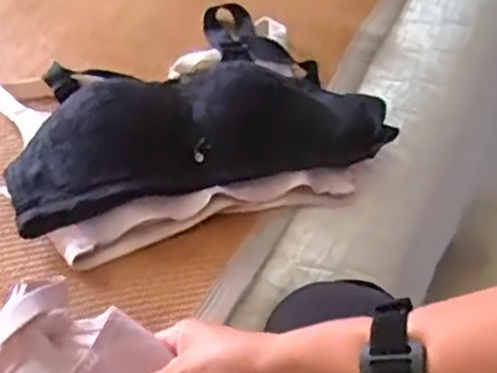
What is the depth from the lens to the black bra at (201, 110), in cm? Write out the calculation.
Opposite edges: (4, 184), (383, 100)
True span across the line of sight ≈ 37.3 cm
Apparent span = √((383 - 4)² + (184 - 100)²) = 388 px
Focal length ≈ 680 px
Depth = focal length · true span / apparent span = 680 · 37.3 / 388 = 65.4 cm
